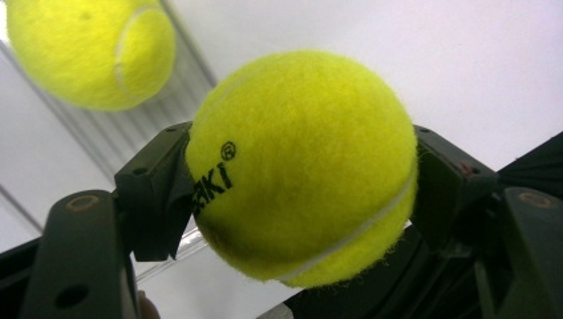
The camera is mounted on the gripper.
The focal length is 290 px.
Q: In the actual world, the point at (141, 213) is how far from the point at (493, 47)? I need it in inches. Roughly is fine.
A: Approximately 11 in.
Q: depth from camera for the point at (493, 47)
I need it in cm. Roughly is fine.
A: Approximately 22 cm.
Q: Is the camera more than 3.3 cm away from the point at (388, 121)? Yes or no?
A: Yes.
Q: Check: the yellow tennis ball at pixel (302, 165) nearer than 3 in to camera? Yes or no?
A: Yes.
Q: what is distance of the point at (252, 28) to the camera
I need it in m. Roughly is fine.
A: Approximately 0.18 m.
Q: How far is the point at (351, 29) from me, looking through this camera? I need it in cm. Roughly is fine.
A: Approximately 20 cm.
